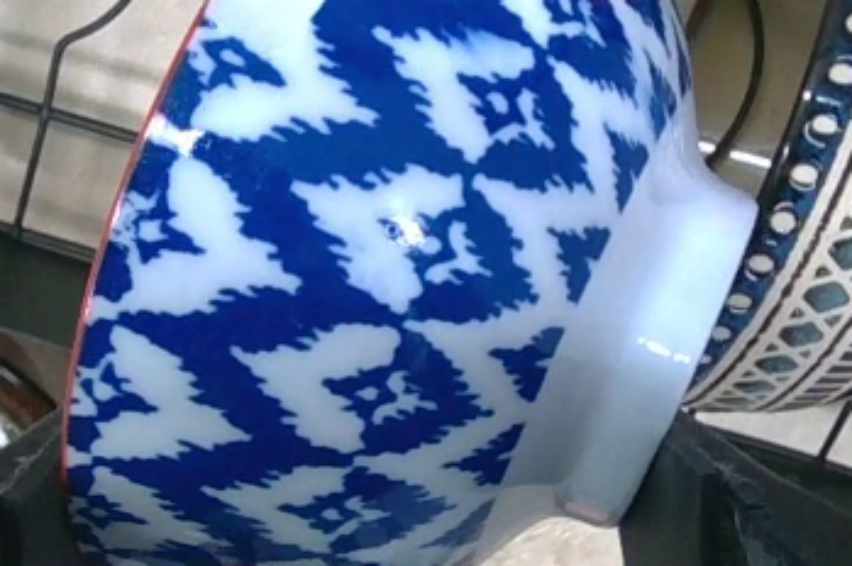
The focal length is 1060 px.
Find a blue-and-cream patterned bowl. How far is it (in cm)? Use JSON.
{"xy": [428, 230], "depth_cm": 9.8}
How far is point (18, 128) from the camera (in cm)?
28.5
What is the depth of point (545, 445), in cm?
11.3
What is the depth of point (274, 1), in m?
0.10
